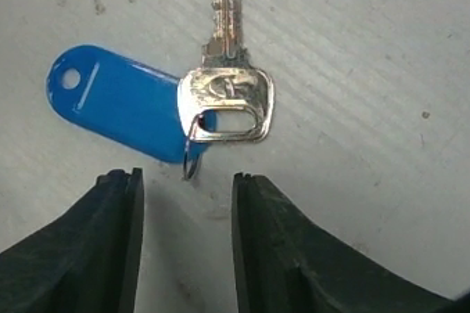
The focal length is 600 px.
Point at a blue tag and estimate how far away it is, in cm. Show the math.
Location: (110, 94)
Opposite edges: (52, 69), (179, 123)
Size in pixels = √((179 − 52)² + (123 − 69)²) = 138 px
Real size ≈ 4.0 cm
Distance from the camera = focal length × real size ÷ size in pixels = 600 × 4.0 ÷ 138 = 17.4 cm
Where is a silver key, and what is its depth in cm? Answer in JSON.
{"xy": [221, 87], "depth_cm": 16.0}
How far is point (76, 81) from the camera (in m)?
0.168
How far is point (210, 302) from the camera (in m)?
0.158
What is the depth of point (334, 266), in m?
0.086
